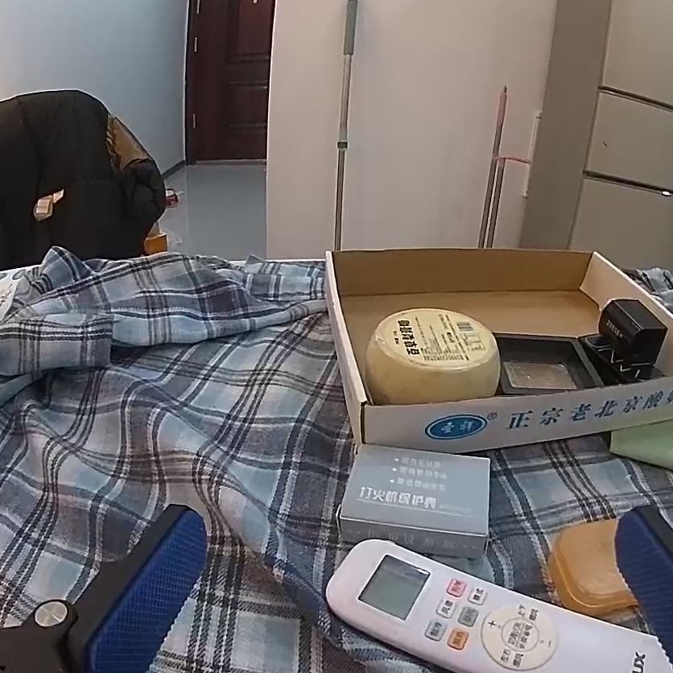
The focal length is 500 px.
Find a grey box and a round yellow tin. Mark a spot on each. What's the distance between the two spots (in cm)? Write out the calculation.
Grey box: at (417, 495), depth ≈ 21.0 cm
Round yellow tin: at (433, 358), depth ≈ 24.7 cm
Difference in the image plane ≈ 6.0 cm
Depth difference = 24.7 - 21.0 = 3.7 cm
Distance = √(difference in the image plane² + depth difference²) = √(6.0² + 3.7²) = 7.0 cm
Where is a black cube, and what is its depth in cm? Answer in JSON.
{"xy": [630, 334], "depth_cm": 30.3}
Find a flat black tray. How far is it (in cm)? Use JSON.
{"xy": [538, 366], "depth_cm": 32.8}
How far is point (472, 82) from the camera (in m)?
1.48
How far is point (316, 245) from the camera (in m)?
1.78
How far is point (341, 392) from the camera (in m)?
0.30
